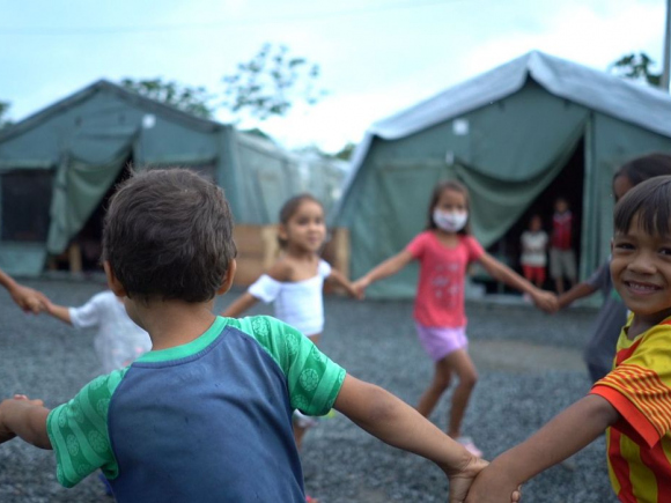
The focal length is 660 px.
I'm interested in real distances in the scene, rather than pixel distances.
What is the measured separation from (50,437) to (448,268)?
3.21 metres

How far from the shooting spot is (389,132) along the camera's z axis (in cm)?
1174

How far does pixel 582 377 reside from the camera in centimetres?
630

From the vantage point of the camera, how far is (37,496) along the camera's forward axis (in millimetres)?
3219

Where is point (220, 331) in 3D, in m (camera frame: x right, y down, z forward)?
(-0.26, 0.18, 1.48)

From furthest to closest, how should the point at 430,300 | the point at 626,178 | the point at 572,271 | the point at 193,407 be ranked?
the point at 572,271
the point at 430,300
the point at 626,178
the point at 193,407

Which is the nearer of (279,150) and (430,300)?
(430,300)

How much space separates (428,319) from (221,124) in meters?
9.70

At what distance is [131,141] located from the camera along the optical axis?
13.9m

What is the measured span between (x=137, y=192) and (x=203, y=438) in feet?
1.82

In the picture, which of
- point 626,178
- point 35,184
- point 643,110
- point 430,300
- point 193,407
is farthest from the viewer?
point 35,184

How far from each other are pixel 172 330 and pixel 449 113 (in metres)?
10.5

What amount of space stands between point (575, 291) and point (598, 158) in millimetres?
7477

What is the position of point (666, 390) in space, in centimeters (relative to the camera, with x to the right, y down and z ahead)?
(81, 34, 165)

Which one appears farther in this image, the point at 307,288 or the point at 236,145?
the point at 236,145

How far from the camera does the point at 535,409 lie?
5.11 meters

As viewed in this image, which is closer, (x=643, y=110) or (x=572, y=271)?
(x=643, y=110)

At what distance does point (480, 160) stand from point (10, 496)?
9.56 meters

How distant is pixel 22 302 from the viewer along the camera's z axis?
3.35m

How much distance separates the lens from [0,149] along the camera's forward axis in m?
14.9

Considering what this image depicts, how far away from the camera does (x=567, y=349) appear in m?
7.80

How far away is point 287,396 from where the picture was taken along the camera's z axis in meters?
1.53

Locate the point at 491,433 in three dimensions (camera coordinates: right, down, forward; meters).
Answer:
(1.05, 1.23, 4.51)
